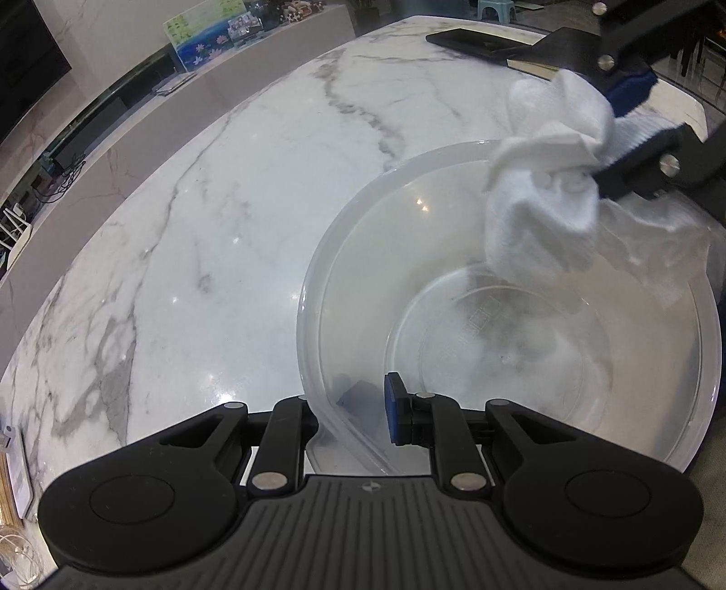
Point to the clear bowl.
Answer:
(317, 253)

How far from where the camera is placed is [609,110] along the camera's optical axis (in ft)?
0.240

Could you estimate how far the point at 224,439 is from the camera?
76 millimetres

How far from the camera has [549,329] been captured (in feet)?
0.540

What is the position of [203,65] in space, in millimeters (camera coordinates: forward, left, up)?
(1056, 708, 1016)

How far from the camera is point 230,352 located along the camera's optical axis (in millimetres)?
202

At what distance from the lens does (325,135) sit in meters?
0.300

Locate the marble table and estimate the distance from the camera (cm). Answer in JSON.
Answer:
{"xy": [190, 236], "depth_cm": 27.1}

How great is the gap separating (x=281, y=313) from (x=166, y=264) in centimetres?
14.2

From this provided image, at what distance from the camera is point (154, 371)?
20.9 cm

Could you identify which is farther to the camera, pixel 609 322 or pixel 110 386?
pixel 110 386

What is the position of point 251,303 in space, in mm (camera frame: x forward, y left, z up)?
(217, 79, -1)

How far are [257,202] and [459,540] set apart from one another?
281mm

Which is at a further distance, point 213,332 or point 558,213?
point 213,332

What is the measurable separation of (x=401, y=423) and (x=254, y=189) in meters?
0.252

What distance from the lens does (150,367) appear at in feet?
0.692

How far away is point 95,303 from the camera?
26.7cm

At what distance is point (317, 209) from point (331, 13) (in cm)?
151.6
